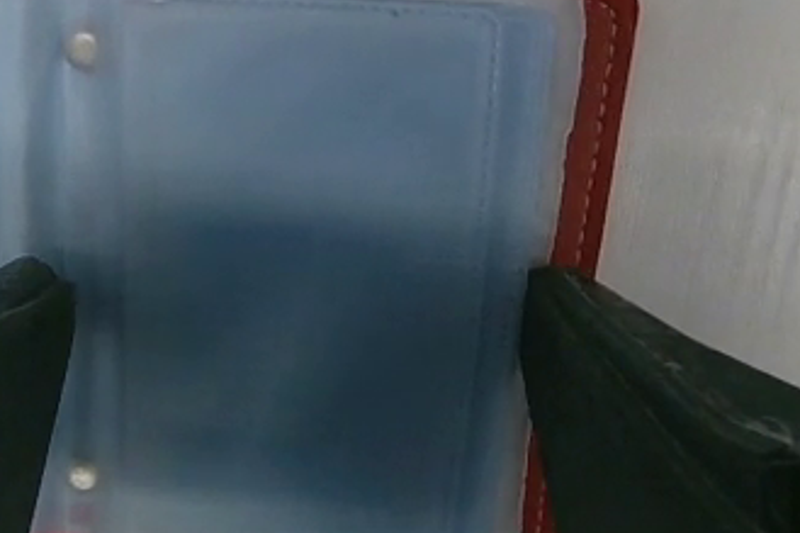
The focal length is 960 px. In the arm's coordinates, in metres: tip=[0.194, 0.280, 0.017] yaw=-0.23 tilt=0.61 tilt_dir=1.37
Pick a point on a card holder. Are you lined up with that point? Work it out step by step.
Card holder: at (266, 249)
Where the gripper would land, going straight down: (291, 286)
Offset right in the picture ≈ -0.003 m
Offset up in the picture ≈ 0.005 m
Picture right, in the arm's axes = (cos(yaw), sin(yaw)) = (cos(-0.23), sin(-0.23)) = (0.974, -0.228)
Picture up, in the arm's axes = (-sin(yaw), cos(yaw)) = (0.228, 0.974)
Move = offset right × picture right + offset up × picture up = -0.003 × (0.974, -0.228) + 0.005 × (0.228, 0.974) = (-0.002, 0.006) m
Goal = tip + move = (0.194, 0.280) + (-0.002, 0.006) = (0.192, 0.286) m
Distance to move = √((-0.002)² + 0.006²) = 0.006 m
Lined up (within 0.02 m)? 0.006 < 0.02, so yes
